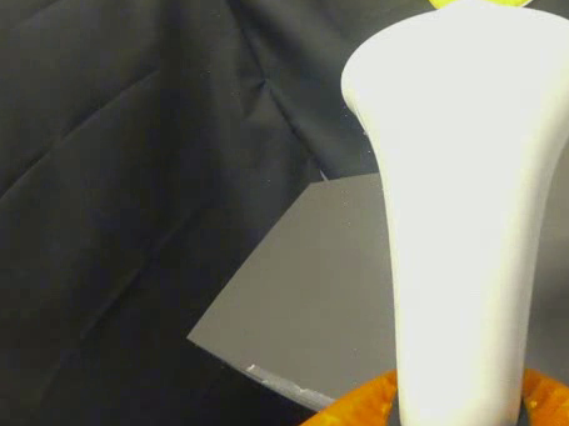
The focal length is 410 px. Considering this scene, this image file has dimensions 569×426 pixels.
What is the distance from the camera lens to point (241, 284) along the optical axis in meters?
0.512

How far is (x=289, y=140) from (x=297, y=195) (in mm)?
176

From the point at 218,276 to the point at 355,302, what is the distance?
29.65 inches

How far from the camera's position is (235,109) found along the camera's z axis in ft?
3.490

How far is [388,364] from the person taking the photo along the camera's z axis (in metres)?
0.284

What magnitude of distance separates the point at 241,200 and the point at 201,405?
0.643m

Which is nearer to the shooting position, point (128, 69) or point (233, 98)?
point (128, 69)

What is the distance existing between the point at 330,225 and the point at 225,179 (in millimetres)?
621

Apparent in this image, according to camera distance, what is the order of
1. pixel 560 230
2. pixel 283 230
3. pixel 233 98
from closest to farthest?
pixel 560 230 → pixel 283 230 → pixel 233 98

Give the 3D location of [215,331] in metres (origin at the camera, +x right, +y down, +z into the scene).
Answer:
(-0.089, 0.153, 0.458)

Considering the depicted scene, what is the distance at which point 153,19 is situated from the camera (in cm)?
93.2

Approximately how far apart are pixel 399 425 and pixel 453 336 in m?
0.036

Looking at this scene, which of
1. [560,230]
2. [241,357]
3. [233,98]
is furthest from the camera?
[233,98]

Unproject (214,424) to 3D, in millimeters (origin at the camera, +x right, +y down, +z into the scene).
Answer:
(-258, 648, 995)

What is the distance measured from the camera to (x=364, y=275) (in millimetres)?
387

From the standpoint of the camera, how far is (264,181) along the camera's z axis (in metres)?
1.120

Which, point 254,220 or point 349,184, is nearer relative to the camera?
point 349,184

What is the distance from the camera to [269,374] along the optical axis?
1.155 feet

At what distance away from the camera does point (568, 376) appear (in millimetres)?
174

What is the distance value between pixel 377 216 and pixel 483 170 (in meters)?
0.368

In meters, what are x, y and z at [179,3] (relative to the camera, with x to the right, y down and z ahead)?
(-0.345, -0.613, 0.956)

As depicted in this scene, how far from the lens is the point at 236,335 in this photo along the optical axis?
43.1 cm

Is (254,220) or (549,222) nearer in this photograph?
(549,222)
